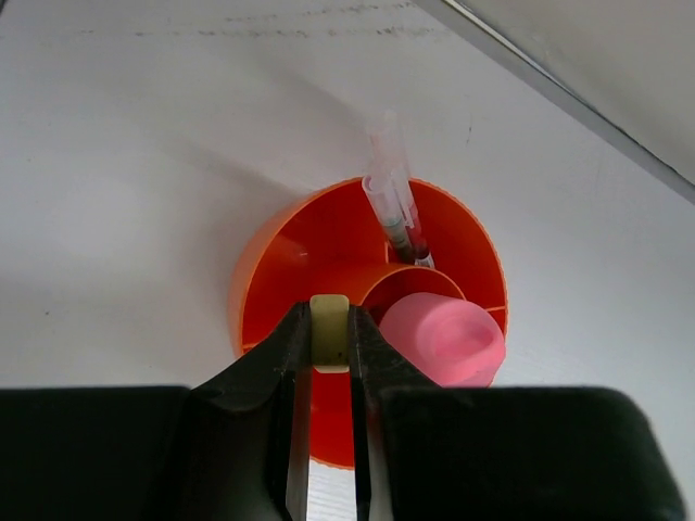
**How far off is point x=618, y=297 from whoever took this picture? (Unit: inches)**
16.1 inches

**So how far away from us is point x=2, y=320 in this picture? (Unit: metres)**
0.229 metres

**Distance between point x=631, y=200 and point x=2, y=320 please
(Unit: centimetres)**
50.6 centimetres

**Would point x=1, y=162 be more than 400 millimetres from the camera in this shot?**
nope

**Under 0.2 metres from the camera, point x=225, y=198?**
nope

